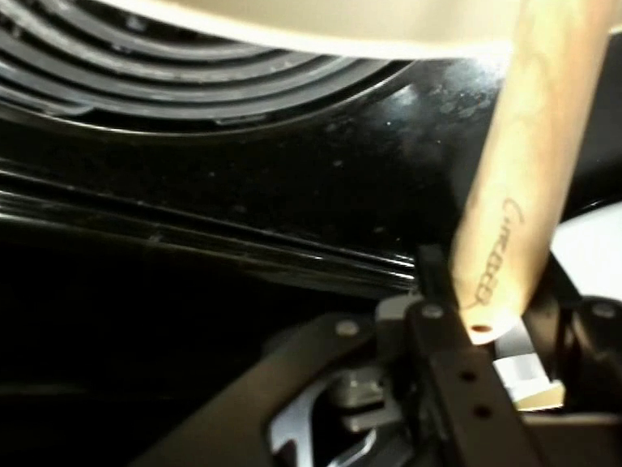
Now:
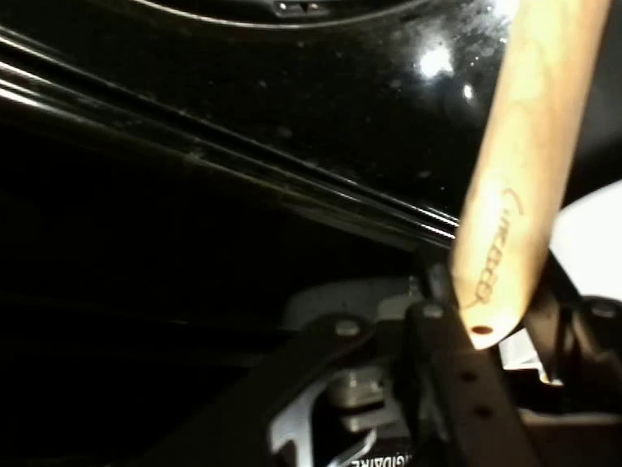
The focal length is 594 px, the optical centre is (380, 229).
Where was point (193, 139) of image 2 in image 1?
[153, 224]
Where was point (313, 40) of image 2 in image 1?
[254, 139]
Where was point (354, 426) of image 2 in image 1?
on the gripper
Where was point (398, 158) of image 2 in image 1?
[353, 219]
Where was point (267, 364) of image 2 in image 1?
on the gripper
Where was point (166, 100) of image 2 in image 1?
[124, 195]
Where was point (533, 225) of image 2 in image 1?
moved
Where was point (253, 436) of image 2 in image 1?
on the gripper
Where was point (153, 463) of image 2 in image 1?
on the gripper
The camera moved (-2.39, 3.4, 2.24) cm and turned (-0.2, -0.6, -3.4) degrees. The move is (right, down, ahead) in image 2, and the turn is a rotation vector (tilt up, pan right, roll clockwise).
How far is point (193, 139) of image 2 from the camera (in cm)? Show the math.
In image 1: (153, 224)
Lens distortion: small
Corrected for the turn = (153, 224) rotated by (0.2, 0.6, 3.4) degrees = (161, 209)
Disparity in y = 209 − 139 = 70 px
Pixels from centre = 209 − 229 = -20 px
Depth = (focal length × move down − pixels from centre × move ahead) / disparity = (594 × 3.4 − (-20) × 2.24) / 70 = (2019.6 − (-44.8)) / 70 = 2064.4 / 70 = 29.5 cm
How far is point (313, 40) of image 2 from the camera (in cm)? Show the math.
In image 1: (254, 139)
Lens distortion: small
Corrected for the turn = (254, 139) rotated by (0.2, 0.6, 3.4) degrees = (266, 130)
Disparity in y = 130 − 40 = 90 px
Pixels from centre = 130 − 229 = -99 px
Depth = (focal length × move down − pixels from centre × move ahead) / disparity = (594 × 3.4 − (-99) × 2.24) / 90 = (2019.6 − (-221.76)) / 90 = 2241.36 / 90 = 24.9 cm
